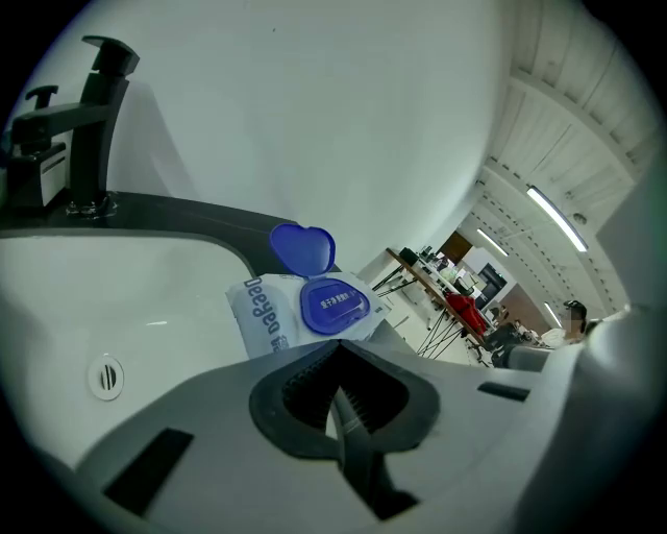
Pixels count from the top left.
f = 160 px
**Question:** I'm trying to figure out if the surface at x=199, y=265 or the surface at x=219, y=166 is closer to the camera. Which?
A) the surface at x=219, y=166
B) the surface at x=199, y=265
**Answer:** B)

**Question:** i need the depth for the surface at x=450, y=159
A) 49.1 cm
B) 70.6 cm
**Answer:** B)

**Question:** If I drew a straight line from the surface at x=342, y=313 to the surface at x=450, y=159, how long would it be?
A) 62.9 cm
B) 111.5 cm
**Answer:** B)

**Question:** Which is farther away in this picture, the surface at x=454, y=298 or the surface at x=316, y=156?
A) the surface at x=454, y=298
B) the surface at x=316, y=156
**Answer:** A)

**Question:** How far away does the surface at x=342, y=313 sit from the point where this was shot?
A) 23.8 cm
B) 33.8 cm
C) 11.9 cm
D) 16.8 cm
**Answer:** D)

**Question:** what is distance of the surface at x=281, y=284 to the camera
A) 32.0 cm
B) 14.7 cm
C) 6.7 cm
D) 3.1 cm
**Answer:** B)

